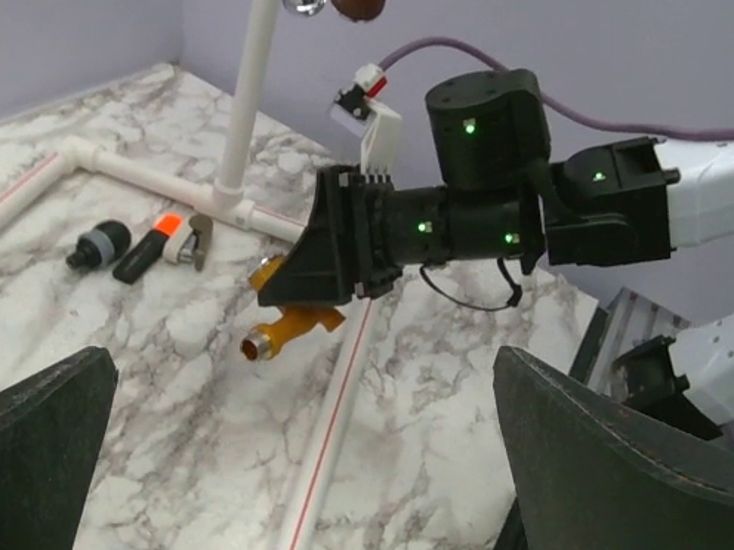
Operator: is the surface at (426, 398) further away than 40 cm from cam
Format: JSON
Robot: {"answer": true}
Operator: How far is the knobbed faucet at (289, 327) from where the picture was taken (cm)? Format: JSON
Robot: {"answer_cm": 49.7}
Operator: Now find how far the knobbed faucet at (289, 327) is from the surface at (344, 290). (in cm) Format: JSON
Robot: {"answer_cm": 6.3}
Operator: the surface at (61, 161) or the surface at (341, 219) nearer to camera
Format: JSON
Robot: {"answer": "surface at (341, 219)"}
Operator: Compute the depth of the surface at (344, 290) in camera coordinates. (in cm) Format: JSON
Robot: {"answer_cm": 46.2}
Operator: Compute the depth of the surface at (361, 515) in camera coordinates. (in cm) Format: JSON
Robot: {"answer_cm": 50.8}
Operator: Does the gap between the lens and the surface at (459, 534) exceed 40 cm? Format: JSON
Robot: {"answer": true}
